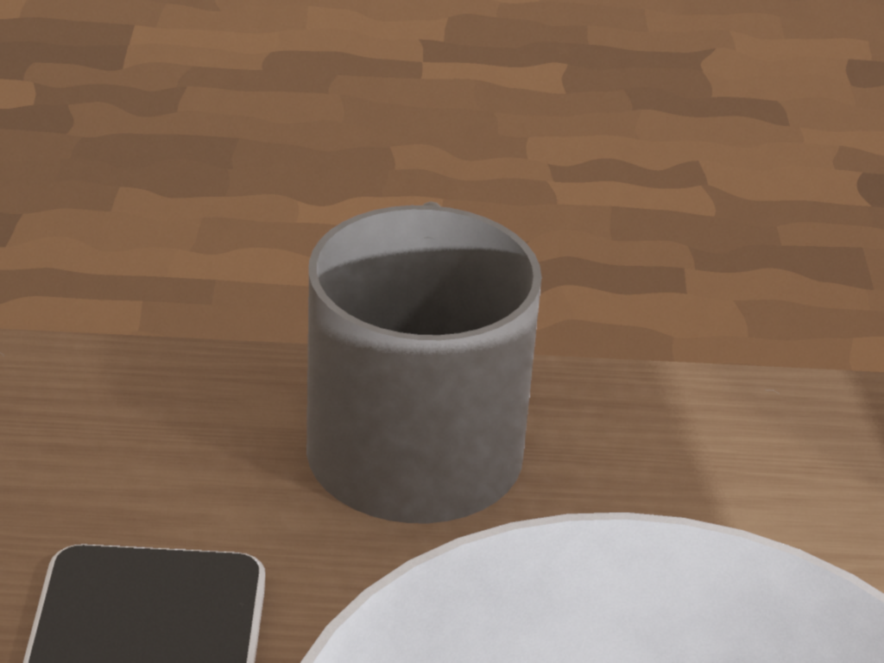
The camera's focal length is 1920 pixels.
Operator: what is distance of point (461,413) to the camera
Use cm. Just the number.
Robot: 70.1
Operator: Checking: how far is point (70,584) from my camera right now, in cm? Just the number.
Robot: 68.3
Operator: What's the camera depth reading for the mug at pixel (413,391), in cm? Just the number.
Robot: 69.1
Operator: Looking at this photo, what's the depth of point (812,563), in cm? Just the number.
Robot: 55.7
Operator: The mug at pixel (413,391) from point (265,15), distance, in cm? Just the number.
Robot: 177.9
